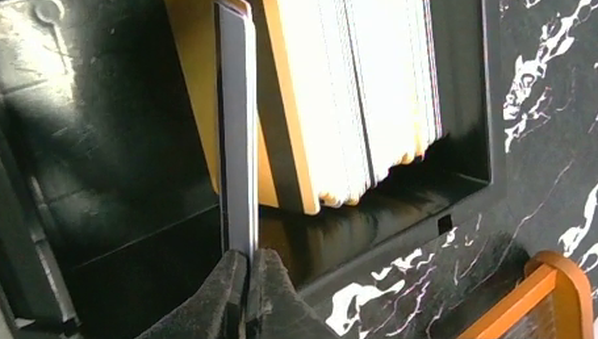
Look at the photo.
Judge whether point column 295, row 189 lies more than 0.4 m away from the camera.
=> No
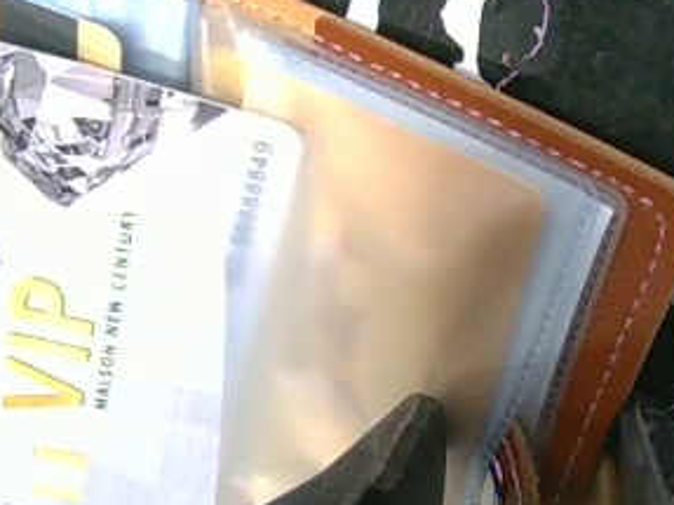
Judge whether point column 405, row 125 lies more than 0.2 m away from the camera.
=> No
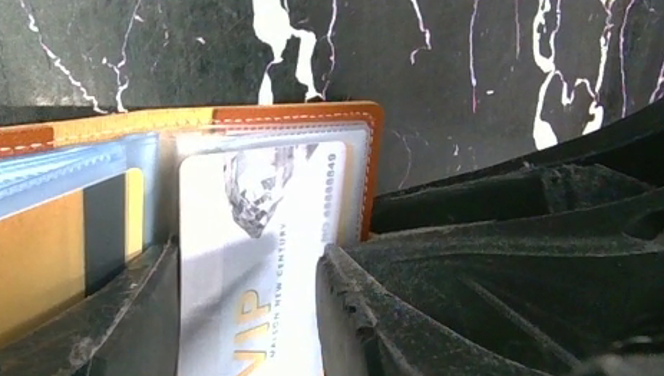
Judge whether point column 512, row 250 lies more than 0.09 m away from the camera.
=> Yes
